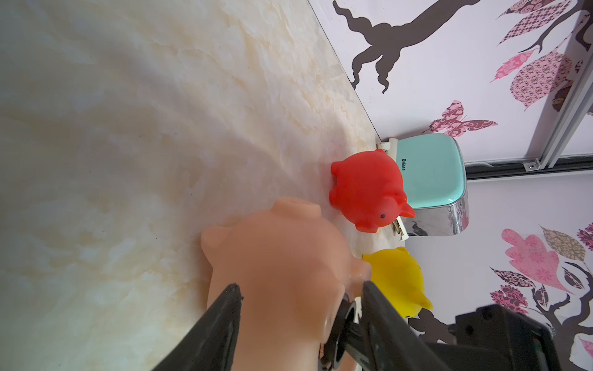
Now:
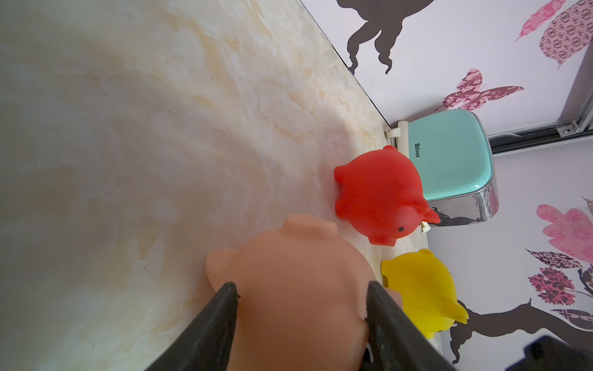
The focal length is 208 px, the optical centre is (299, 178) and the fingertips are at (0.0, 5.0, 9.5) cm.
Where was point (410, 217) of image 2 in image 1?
[391, 207]
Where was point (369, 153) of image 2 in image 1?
[361, 153]
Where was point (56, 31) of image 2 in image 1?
[156, 13]
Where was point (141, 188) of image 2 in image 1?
[195, 136]
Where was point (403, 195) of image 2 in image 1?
[386, 187]
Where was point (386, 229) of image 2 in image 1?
[370, 215]
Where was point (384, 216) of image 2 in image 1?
[369, 204]
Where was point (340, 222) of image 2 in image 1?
[332, 209]
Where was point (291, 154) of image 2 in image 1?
[299, 141]
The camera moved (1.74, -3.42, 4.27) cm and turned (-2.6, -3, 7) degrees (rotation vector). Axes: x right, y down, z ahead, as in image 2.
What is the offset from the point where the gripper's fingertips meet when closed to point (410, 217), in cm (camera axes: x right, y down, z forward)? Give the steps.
Match in image 1: (391, 207)
Lens distortion: small
Without the rotation = (391, 207) rotated by (2.6, 3, -7) degrees = (406, 186)
Parallax in y = 186 - 217 = -31 px
Pixels from centre = 186 - 178 = 8 px
Depth = (focal length * move down - pixels from centre * move ahead) / parallax = (208 * (-3.42) - 8 * 4.27) / (-31) = (-711.36 - 34.16) / (-31) = -745.52 / (-31) = 24.0 cm
Right of the camera ~ 12.9 cm
Down from the camera ~ 4.3 cm
Offset = (right, down, depth) - fingertips = (12.9, 4.3, 24.0) - (0.0, 5.0, 9.5) = (12.9, -0.7, 14.5) cm
Would the fingertips close on that exact spot? no
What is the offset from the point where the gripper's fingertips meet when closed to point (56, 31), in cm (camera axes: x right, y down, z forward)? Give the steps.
Match in image 1: (156, 13)
Lens distortion: small
Without the rotation = (156, 13) rotated by (2.6, 3, -7) degrees = (148, 22)
Parallax in x = 148 - 56 = 92 px
Pixels from centre = 148 - 299 = -151 px
Depth = (focal length * move right - pixels from centre * move ahead) / parallax = (208 * 1.74 - (-151) * 4.27) / 92 = (361.92 - (-644.77)) / 92 = 1006.69 / 92 = 10.9 cm
Right of the camera ~ -12.9 cm
Down from the camera ~ -7.2 cm
Offset = (right, down, depth) - fingertips = (-12.9, -7.2, 10.9) - (0.0, 5.0, 9.5) = (-12.9, -12.2, 1.4) cm
Would the fingertips close on that exact spot? no
